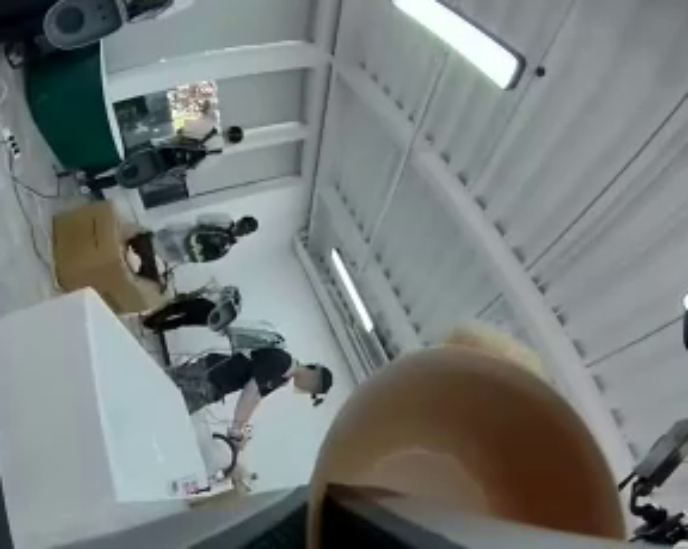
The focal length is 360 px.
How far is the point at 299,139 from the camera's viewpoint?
427.6cm

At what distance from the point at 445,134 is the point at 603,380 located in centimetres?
204.9

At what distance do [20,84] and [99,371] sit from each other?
2.412m

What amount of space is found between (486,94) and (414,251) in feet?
5.478

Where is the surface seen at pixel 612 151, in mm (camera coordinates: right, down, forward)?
(1340, -636, 1571)

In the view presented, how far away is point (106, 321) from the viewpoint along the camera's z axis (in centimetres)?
120.2

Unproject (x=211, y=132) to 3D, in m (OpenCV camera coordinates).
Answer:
(-1.274, -1.413, 3.321)

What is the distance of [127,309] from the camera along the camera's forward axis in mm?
2529

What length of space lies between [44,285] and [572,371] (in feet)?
10.698

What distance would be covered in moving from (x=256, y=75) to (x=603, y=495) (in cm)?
415.3

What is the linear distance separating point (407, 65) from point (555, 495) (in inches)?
131.31

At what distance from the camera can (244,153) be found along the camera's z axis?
13.453ft

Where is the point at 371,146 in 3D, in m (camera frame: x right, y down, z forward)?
(0.288, -1.322, 3.669)

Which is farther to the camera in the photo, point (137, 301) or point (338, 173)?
point (338, 173)

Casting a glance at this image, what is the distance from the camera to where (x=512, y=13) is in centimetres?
180.4

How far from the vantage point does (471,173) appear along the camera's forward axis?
2.585 m

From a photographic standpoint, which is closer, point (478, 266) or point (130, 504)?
point (130, 504)

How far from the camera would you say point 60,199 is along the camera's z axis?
2.364 m

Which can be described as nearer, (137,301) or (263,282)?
(137,301)

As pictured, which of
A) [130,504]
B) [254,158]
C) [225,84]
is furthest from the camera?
[254,158]

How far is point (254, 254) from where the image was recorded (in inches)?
193.15

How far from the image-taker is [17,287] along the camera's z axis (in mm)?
1472

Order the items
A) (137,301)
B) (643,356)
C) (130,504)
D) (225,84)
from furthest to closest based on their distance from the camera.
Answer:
(225,84) → (137,301) → (643,356) → (130,504)
